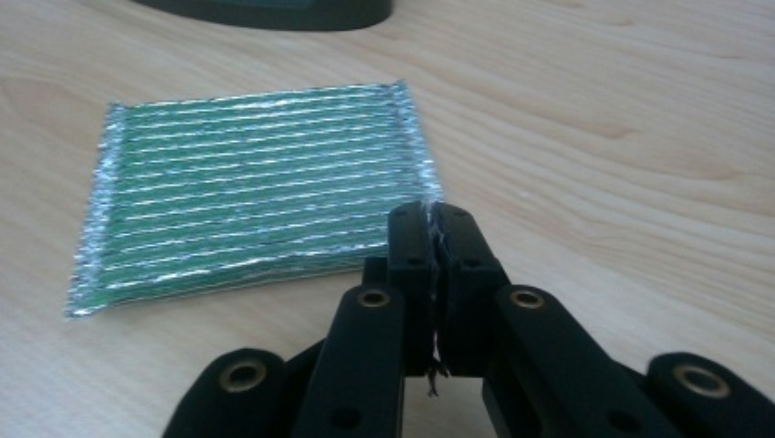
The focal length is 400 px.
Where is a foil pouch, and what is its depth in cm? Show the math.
Position in the image: (251, 185)
Endpoints: (86, 212), (428, 153)
Apparent size = √((428 - 86)² + (212 - 153)²) = 347 px
Physical size ≈ 14.2 cm
Depth = focal length × physical size / apparent size = 400 × 14.2 / 347 = 16.4 cm
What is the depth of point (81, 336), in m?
0.132
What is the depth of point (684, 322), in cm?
15.0
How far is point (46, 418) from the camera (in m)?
0.119
